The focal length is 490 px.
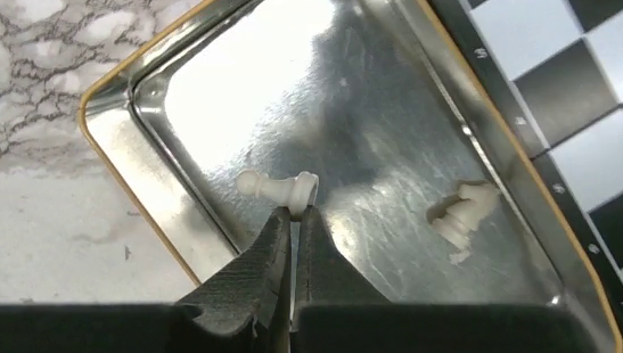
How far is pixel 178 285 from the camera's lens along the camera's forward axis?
0.232 m

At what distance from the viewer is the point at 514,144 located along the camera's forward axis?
0.174 metres

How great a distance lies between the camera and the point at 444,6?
181 millimetres

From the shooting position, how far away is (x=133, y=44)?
204 millimetres

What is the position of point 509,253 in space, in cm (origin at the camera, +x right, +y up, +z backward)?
(8.9, -3.4, -22.0)

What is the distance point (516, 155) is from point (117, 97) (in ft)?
0.519

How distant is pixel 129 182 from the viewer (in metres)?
0.210

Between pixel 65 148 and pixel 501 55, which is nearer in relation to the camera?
pixel 501 55

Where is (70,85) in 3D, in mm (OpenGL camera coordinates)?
(-103, 39, -210)

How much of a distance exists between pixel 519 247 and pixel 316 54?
12.4 centimetres

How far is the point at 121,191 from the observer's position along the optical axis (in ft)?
0.725

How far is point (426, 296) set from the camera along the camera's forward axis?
0.743 ft

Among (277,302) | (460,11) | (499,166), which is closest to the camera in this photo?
(277,302)

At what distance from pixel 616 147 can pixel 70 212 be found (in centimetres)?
23.4

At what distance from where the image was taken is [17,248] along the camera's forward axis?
229 millimetres

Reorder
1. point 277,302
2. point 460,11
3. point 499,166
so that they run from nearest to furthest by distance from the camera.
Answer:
1. point 277,302
2. point 460,11
3. point 499,166

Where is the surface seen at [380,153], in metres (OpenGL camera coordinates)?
(0.030, 0.010, -0.210)

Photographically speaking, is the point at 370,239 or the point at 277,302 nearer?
the point at 277,302

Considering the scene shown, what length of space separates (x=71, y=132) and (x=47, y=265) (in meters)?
0.065

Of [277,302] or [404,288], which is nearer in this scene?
[277,302]

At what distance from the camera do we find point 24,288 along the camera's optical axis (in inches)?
9.23

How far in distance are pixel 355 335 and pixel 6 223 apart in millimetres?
240

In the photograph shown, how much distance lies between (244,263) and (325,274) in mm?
18
